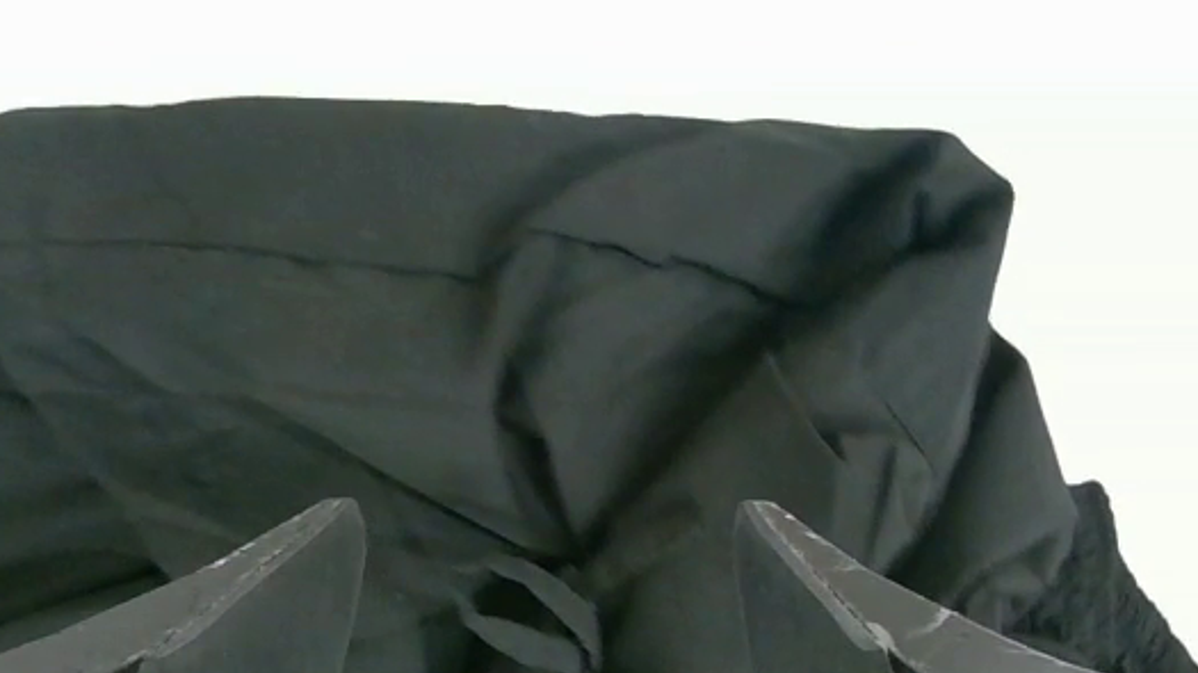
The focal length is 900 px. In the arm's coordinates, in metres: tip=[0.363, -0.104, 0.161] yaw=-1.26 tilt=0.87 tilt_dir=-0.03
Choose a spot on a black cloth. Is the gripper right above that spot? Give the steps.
Black cloth: at (539, 336)
Where the gripper would land: (420, 443)
Offset right in the image ≈ 0.039 m
Offset up in the image ≈ 0.032 m
Image right, in the arm's axes = (cos(yaw), sin(yaw)) = (cos(-1.26), sin(-1.26)) = (0.306, -0.952)
Image up, in the arm's axes = (-sin(yaw), cos(yaw)) = (0.952, 0.306)
Move = offset right × image right + offset up × image up = 0.039 × (0.306, -0.952) + 0.032 × (0.952, 0.306) = (0.042, -0.027) m
New position = tip + move = (0.363, -0.104) + (0.042, -0.027) = (0.405, -0.131) m
Distance to move = √(0.042² + (-0.027)²) = 0.050 m
Lined up (within 0.02 m)? 0.050 ≥ 0.02, so no
